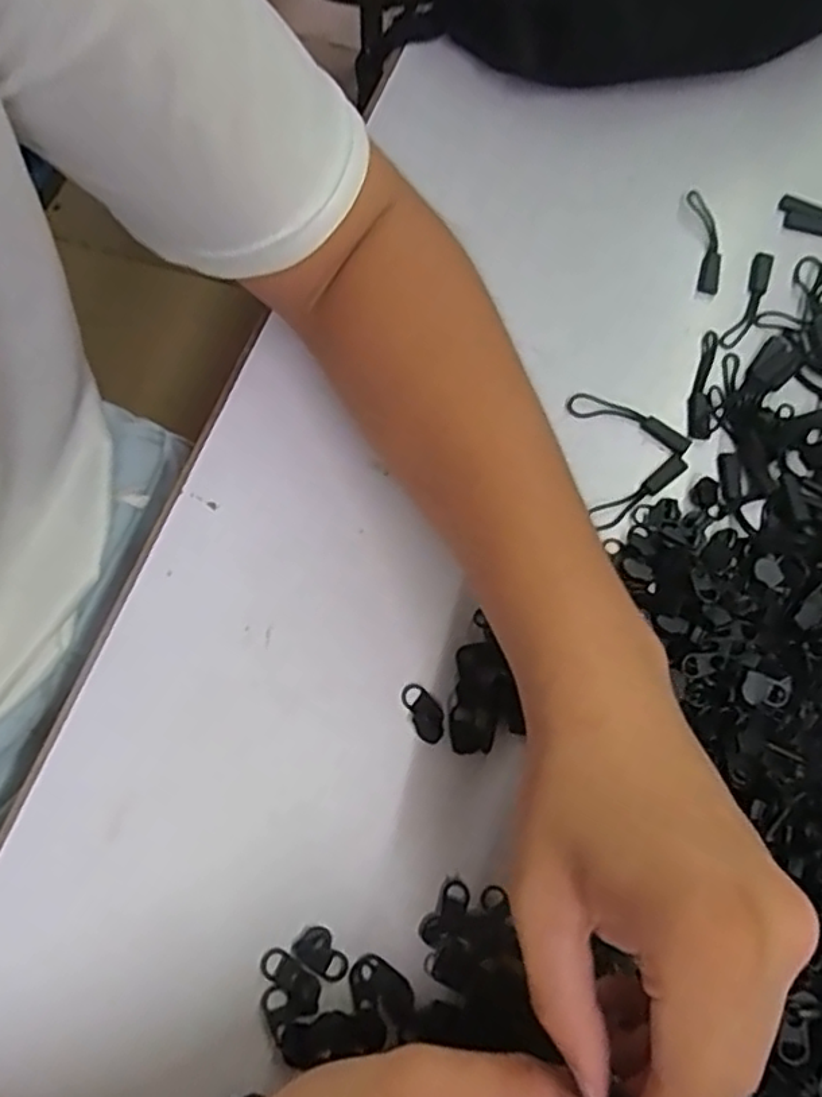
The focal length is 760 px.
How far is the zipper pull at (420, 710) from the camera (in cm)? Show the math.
Edge pixels: (410, 683), (438, 743)
Physical size ≈ 2.8 cm
Size in pixels = √((438 − 410)² + (743 − 683)²) = 66 px
Distance = focal length × physical size ÷ size in pixels = 760 × 2.8 ÷ 66 = 32.2 cm
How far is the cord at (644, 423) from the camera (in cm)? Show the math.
Edge pixels: (567, 400), (690, 445)
Physical size ≈ 6.3 cm
Size in pixels = √((690 − 567)² + (445 − 400)²) = 131 px
Distance = focal length × physical size ÷ size in pixels = 760 × 6.3 ÷ 131 = 36.5 cm
